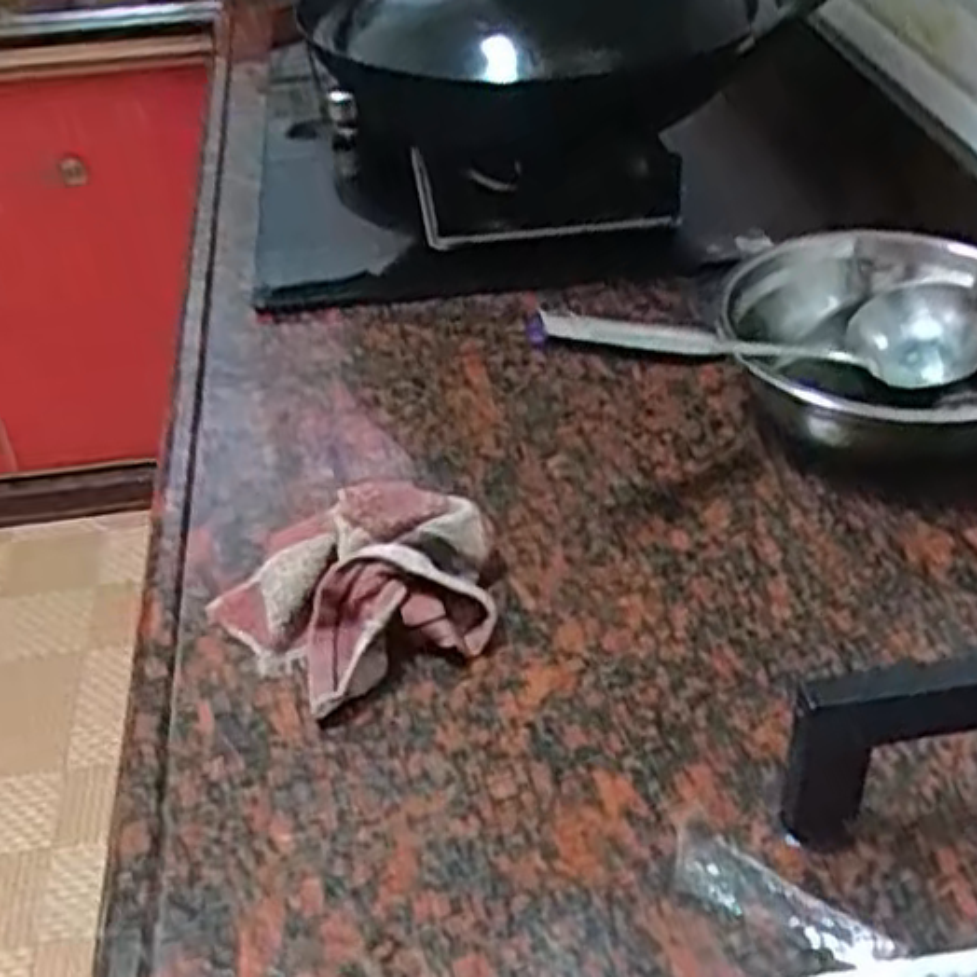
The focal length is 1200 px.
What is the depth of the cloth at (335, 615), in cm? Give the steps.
Opposite edges: (262, 673), (486, 515)
True size ≈ 14.3 cm
Size in the image = sqrt((486 - 262)^2 + (673 - 515)^2) = 274 px
Depth = focal length * true size / size in the image = 1200 * 14.3 / 274 = 62.6 cm
